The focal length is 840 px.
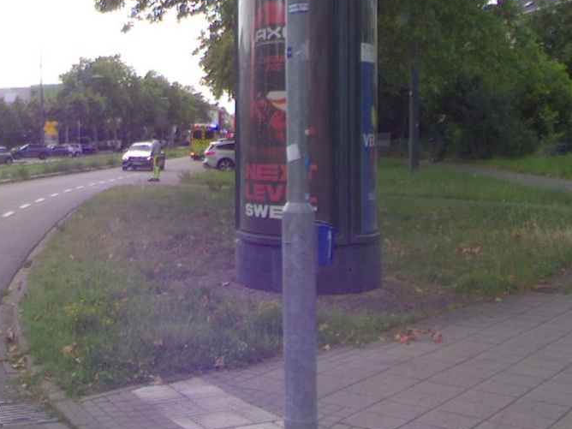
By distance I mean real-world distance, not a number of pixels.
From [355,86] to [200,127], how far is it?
62.6 meters

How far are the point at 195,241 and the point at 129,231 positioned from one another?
146 cm

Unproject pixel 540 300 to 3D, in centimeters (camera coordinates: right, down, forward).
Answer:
(255, 84, 975)

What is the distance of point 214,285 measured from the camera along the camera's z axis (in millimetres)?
9187

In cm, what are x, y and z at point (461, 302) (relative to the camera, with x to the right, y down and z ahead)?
(172, 85, 943)

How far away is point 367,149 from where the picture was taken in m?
8.97

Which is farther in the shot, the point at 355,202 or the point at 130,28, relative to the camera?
the point at 130,28

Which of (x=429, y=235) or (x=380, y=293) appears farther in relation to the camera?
(x=429, y=235)

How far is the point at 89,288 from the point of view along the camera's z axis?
7.82 meters

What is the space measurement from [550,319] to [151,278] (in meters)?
3.86

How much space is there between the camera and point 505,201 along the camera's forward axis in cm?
2102

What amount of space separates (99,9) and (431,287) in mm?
16548

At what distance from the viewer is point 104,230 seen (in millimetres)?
12897

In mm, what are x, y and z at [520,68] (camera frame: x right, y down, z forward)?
(9179, -5785, 37023)

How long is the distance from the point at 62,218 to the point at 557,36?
59.7 meters

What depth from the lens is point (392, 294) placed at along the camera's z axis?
9.19 metres

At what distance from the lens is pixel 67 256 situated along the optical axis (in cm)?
1009

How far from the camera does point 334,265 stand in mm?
4242

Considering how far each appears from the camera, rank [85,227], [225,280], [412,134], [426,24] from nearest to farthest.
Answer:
[225,280] → [85,227] → [426,24] → [412,134]

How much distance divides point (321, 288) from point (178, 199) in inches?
403

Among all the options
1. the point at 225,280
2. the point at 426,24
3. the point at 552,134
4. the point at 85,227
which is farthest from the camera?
the point at 552,134

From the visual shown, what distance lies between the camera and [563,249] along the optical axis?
12885mm

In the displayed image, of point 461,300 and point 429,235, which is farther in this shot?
point 429,235
